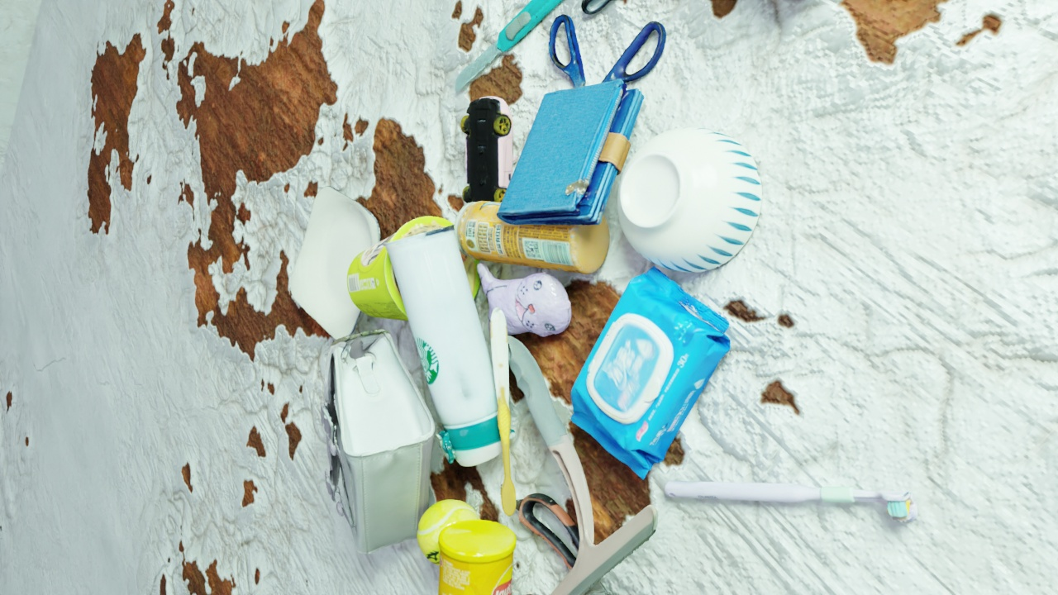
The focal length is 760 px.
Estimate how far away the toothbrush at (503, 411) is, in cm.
70.3
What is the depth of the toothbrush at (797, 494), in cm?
55.2
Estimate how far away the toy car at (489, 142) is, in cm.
76.8
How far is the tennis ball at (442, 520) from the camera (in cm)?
75.6
